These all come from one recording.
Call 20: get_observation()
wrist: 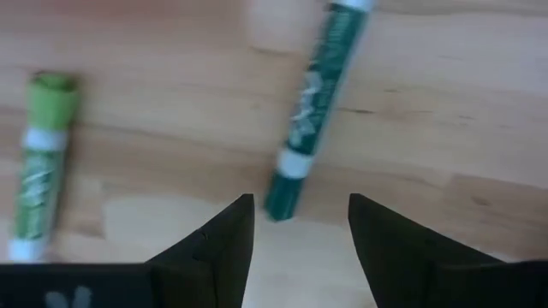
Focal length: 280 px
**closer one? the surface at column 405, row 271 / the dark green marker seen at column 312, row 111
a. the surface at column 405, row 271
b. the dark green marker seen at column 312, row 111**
a

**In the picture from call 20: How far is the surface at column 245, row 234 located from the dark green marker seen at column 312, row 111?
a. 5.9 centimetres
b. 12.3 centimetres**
a

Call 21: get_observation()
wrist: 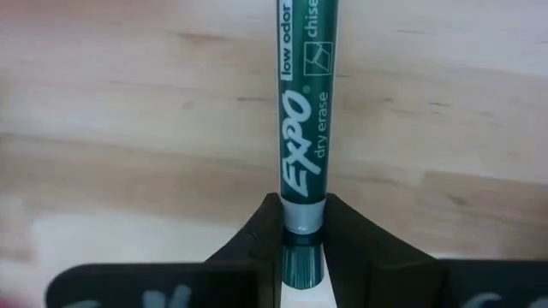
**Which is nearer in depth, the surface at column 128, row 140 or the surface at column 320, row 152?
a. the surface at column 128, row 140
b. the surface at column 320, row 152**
b

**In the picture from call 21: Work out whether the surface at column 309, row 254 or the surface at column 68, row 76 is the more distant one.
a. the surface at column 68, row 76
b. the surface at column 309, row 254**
a

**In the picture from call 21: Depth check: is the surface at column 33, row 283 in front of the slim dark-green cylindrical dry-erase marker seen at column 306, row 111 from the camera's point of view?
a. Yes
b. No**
b

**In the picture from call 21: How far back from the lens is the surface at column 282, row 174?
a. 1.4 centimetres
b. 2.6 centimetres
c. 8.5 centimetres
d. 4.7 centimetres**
c

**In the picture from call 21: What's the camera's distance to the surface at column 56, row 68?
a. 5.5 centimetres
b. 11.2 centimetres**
b

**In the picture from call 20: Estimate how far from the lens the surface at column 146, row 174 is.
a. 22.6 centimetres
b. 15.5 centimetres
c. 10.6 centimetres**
b

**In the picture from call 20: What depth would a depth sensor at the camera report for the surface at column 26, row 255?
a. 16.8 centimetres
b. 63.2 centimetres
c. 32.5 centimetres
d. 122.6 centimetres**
a

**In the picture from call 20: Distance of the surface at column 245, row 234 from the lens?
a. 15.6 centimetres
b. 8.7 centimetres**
b

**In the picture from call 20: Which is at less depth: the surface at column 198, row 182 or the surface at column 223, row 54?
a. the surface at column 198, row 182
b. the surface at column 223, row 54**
b

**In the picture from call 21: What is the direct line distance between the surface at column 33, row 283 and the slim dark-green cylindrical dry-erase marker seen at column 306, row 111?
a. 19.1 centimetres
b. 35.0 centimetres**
a

